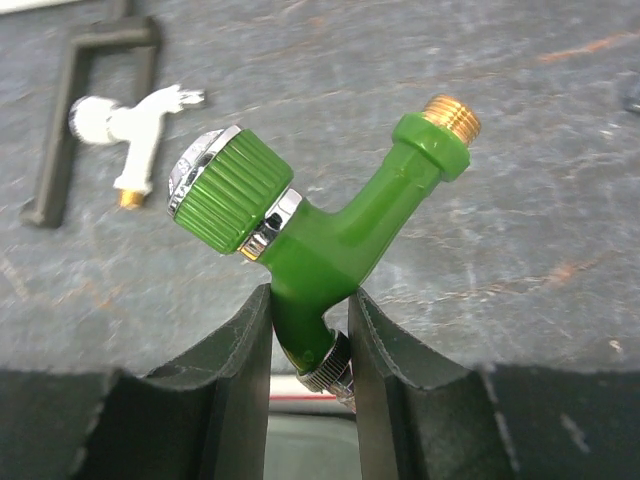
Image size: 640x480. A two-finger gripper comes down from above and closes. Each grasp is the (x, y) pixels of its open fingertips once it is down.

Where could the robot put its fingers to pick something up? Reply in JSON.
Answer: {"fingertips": [[94, 165], [139, 97]]}

